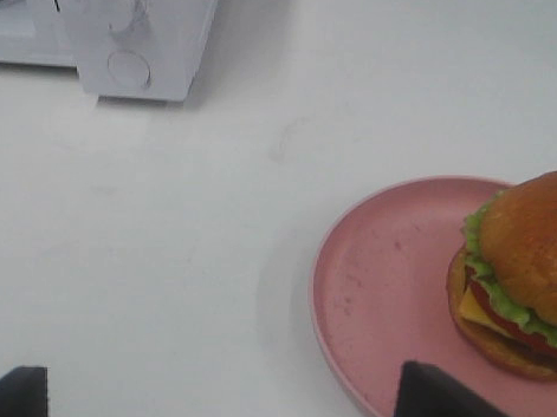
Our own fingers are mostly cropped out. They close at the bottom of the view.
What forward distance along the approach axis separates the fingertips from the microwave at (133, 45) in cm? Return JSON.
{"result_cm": 39.8}
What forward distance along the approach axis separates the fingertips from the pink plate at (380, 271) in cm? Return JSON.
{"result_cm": 27.3}
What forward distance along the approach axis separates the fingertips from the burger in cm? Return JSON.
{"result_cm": 17.5}
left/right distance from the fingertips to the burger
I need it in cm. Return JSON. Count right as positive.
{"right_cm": 15.7}
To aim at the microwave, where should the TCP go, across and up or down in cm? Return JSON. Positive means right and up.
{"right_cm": -6.2, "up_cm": 5.9}
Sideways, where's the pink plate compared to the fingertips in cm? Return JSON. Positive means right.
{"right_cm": 11.5}
